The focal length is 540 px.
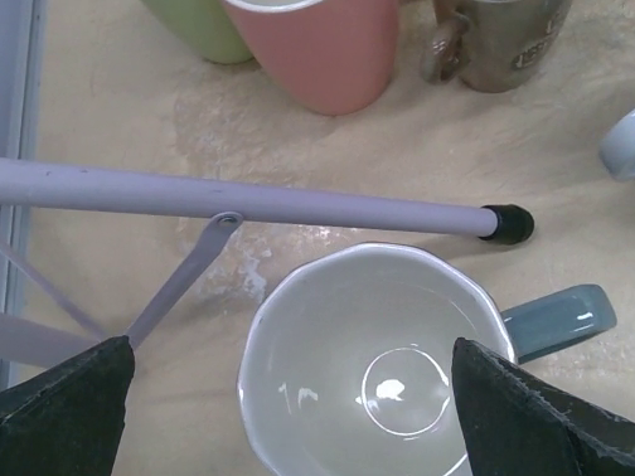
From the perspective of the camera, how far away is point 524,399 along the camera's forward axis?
9.7 cm

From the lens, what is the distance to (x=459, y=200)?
28.5 cm

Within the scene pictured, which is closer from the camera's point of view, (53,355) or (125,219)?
(53,355)

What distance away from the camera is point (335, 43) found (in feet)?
0.803

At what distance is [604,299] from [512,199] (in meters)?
0.119

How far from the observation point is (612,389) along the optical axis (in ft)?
0.785

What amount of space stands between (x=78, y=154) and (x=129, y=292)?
10.9cm

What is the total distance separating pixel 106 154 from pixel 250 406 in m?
0.249

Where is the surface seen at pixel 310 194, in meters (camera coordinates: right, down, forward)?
(-0.003, -0.016, 0.199)

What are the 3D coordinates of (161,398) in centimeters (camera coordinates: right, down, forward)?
(-8.6, 8.8, 29.4)

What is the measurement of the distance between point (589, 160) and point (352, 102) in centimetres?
12.7

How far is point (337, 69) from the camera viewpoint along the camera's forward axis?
0.264 meters

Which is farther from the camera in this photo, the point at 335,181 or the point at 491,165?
the point at 335,181

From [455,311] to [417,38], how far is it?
208 millimetres

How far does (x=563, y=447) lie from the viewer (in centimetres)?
8.1

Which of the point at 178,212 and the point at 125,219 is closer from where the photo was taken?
the point at 178,212

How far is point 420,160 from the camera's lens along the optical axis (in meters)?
0.298

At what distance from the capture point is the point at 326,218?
203 mm

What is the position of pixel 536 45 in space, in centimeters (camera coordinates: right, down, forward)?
(10.1, -8.9, 25.2)

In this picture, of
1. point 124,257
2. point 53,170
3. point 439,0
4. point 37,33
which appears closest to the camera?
point 53,170

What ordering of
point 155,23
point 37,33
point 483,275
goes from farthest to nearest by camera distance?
point 37,33 → point 155,23 → point 483,275

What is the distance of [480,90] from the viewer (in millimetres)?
298

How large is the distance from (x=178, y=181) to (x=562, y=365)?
0.627 feet
